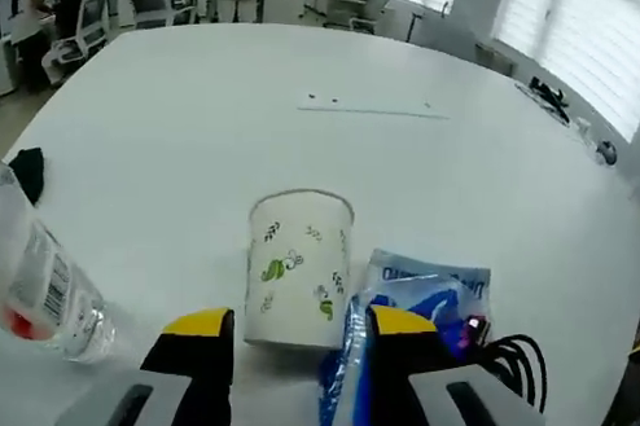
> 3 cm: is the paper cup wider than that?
yes
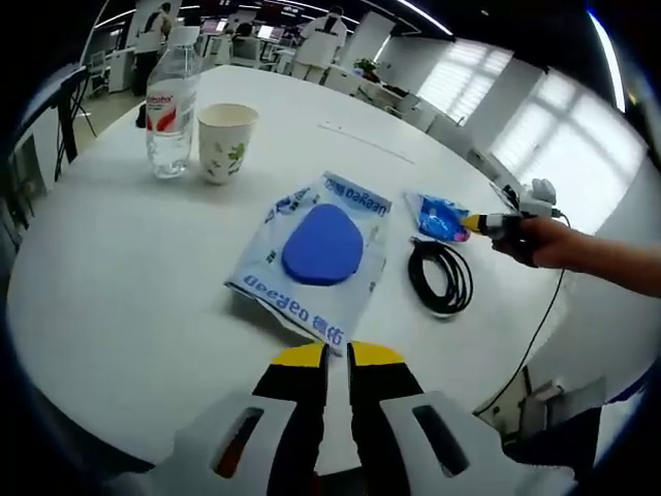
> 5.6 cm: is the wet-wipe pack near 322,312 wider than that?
yes
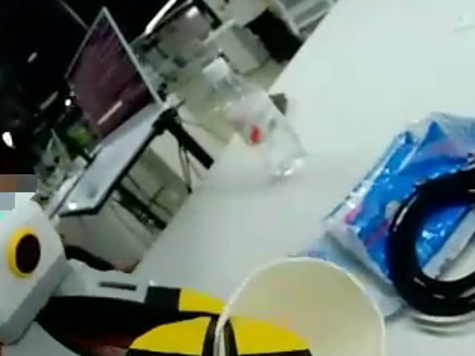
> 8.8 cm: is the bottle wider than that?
no
